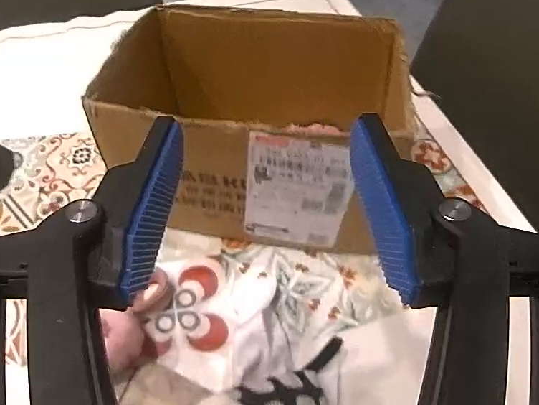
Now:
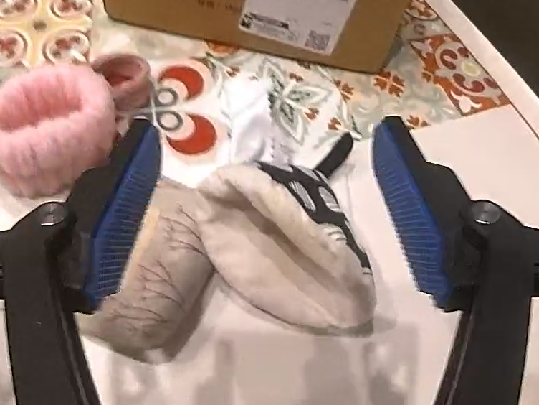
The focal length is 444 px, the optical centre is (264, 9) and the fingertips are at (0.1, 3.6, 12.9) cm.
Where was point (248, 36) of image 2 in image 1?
[255, 236]
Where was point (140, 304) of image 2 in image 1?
out of view
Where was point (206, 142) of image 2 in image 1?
[220, 339]
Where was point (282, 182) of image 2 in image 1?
out of view
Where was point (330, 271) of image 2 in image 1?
out of view
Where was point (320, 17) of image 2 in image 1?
[315, 224]
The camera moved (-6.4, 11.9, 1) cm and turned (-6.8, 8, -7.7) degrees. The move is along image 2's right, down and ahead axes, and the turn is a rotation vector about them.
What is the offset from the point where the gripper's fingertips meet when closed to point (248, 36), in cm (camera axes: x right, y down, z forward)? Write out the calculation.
Same point in image 1: (255, 236)
Lens distortion: too large to triangulate
Estimated depth ≈ 33.3 cm
Right of the camera = (x − centre x) × depth ÷ focal length = (248 − 264) × 33.3 ÷ 444 = -1.2 cm
Down from the camera = (y − centre y) × depth ÷ focal length = (36 − 9) × 33.3 ÷ 444 = 2.0 cm
Offset = (right, down, depth) − fingertips = (-1.2, 2.0, 33.3) − (0.1, 3.6, 12.9) = (-1.3, -1.6, 20.4) cm
Between the fingers? no
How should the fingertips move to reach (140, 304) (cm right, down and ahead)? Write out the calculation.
Same point in image 1: out of view, so can't triangulate
Estimated depth ≈ 15.6 cm
Right of the camera ≈ -5.4 cm
Down from the camera ≈ 12.8 cm
Offset = (right, down, depth) − fingertips = (-5.4, 12.8, 15.6) − (0.1, 3.6, 12.9) = (-5.5, 9.2, 2.7) cm
Between the fingers? no
